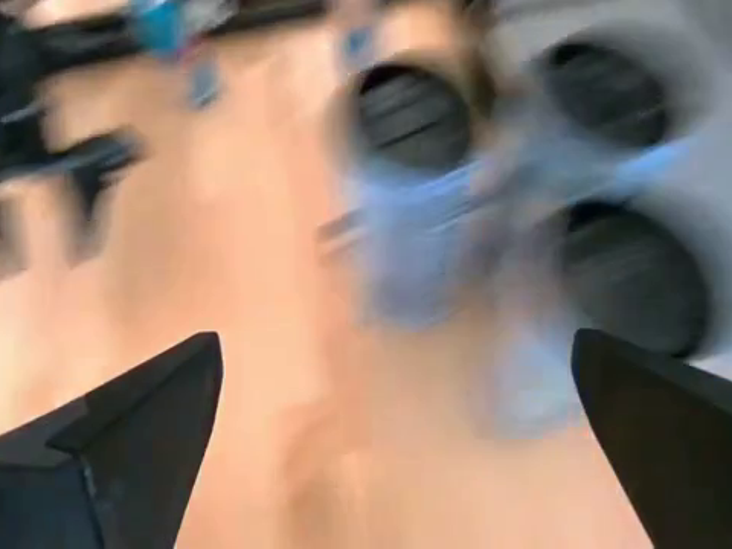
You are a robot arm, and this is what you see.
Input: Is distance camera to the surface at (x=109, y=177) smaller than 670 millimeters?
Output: Yes
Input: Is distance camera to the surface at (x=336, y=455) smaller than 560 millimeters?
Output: Yes
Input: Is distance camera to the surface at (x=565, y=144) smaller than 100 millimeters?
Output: No
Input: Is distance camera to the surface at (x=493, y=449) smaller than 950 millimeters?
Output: Yes
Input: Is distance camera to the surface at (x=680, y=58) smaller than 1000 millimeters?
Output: Yes
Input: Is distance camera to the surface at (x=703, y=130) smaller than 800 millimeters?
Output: Yes
